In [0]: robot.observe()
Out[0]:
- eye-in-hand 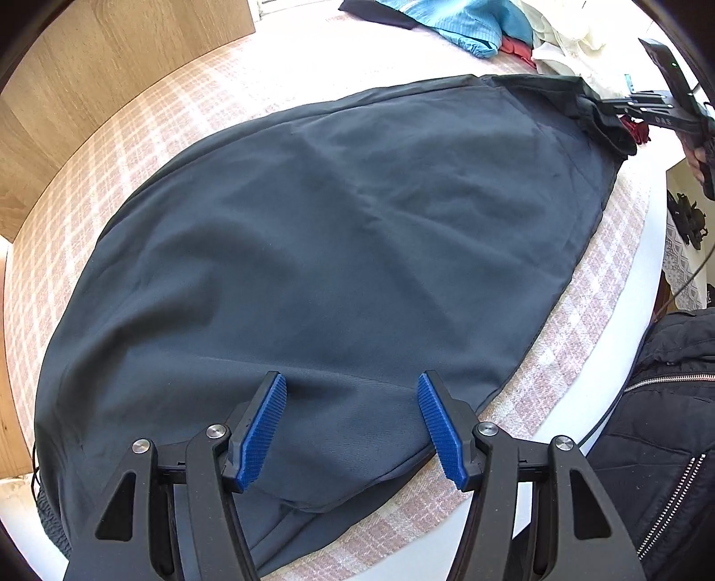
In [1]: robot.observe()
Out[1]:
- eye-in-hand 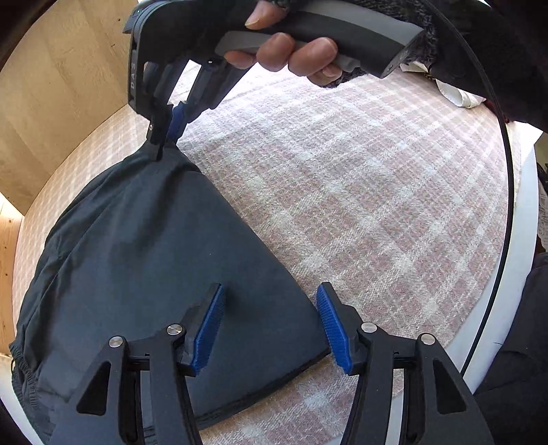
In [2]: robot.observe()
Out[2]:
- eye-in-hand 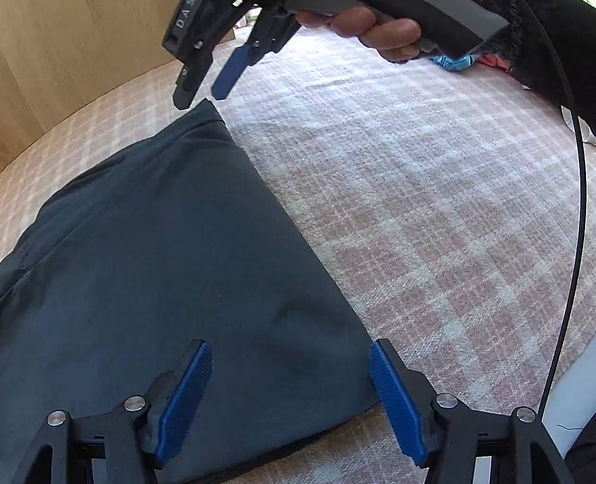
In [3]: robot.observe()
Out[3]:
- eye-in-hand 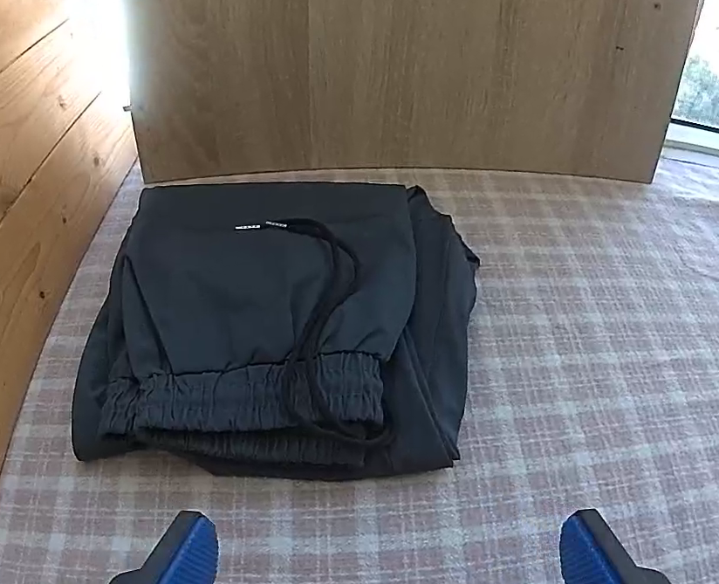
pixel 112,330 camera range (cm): 34.5
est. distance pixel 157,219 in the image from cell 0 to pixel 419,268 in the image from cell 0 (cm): 18.6
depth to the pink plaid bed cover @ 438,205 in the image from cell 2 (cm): 19.7
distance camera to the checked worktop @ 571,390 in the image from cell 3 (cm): 33.7
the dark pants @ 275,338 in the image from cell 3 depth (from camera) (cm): 32.3
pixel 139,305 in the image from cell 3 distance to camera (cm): 34.7
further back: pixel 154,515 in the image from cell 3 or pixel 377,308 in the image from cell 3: pixel 377,308 in the image from cell 3
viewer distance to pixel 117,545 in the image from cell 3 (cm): 26.5
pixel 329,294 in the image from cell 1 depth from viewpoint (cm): 10.3
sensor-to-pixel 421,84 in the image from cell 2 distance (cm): 28.9
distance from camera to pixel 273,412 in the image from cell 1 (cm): 9.9
